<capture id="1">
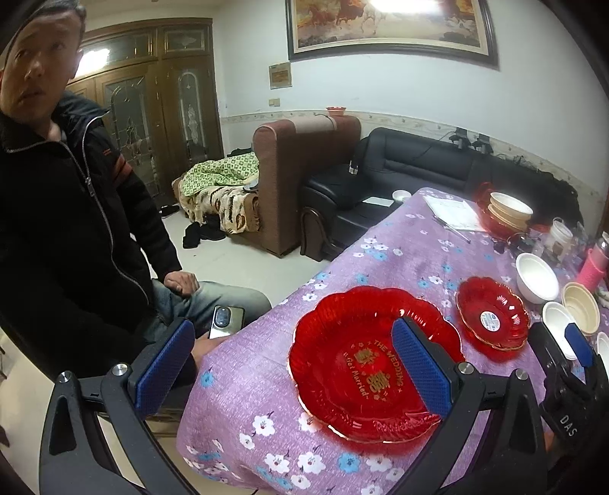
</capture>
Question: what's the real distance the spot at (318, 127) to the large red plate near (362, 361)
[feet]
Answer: 4.8 feet

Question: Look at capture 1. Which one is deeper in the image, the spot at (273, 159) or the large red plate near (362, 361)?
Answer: the spot at (273, 159)

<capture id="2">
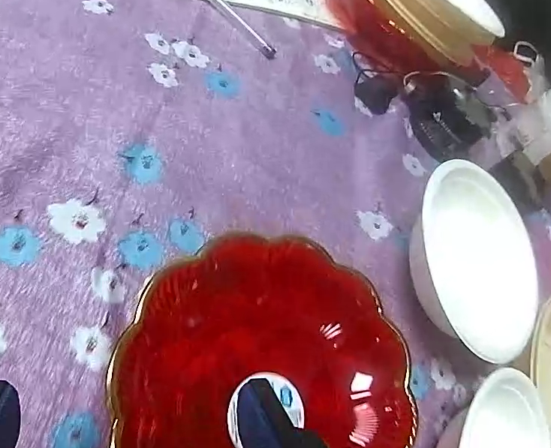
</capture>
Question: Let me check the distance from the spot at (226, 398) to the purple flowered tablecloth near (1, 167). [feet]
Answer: 0.5 feet

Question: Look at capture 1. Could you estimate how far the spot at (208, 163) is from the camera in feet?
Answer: 6.8 feet

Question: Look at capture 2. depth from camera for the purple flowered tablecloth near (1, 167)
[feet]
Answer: 0.6 feet

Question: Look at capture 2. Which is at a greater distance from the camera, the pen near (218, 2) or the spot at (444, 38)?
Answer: the spot at (444, 38)

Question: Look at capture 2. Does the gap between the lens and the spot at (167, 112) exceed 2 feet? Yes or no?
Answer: no

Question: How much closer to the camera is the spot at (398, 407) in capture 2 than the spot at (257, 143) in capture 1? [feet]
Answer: 3.4 feet

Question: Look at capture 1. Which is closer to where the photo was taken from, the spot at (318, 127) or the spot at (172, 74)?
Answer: the spot at (318, 127)

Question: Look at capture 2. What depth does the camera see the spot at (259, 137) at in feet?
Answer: 0.9 feet

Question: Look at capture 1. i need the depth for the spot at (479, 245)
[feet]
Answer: 1.4 feet

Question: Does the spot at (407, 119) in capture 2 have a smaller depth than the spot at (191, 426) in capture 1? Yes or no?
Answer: no

